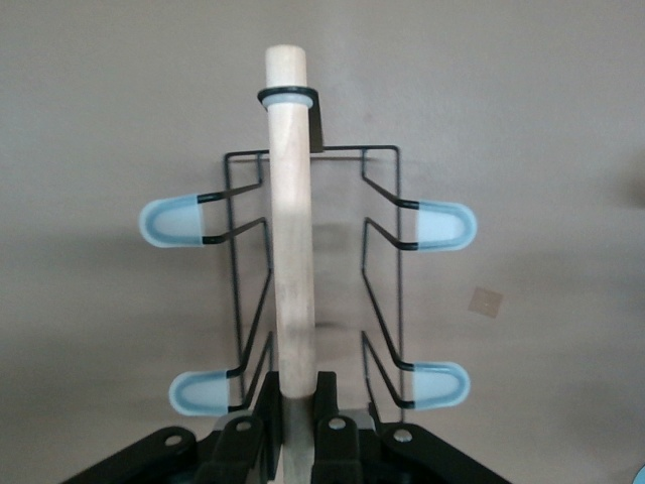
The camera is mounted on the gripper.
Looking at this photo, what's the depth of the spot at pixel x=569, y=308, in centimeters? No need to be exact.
Around 38 centimeters.
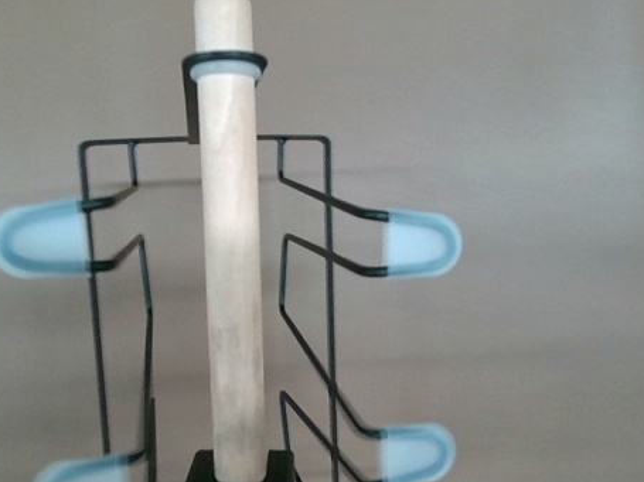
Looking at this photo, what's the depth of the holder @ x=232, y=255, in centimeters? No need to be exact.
Around 13 centimeters.
